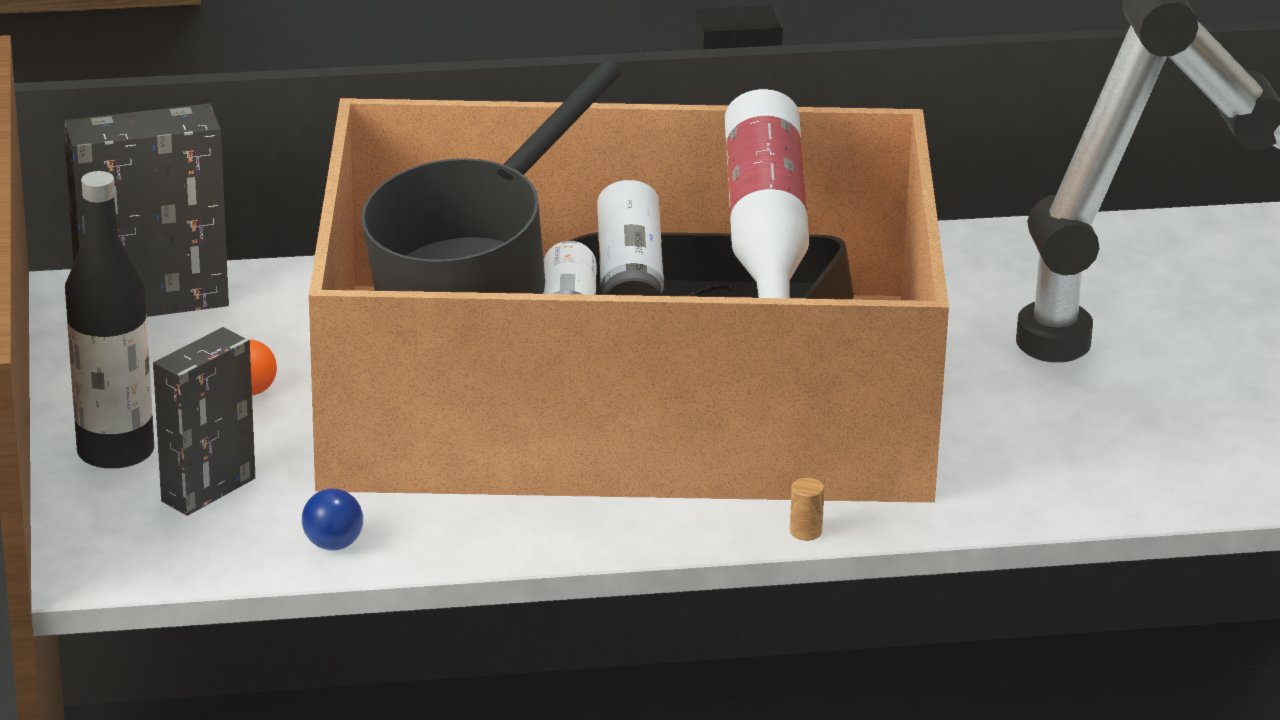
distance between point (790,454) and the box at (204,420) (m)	0.6
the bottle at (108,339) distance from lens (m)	3.5
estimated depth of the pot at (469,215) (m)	3.6
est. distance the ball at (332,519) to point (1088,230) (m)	0.8
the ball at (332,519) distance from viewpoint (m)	3.4
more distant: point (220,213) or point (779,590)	point (779,590)
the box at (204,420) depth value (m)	3.5
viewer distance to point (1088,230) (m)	3.7
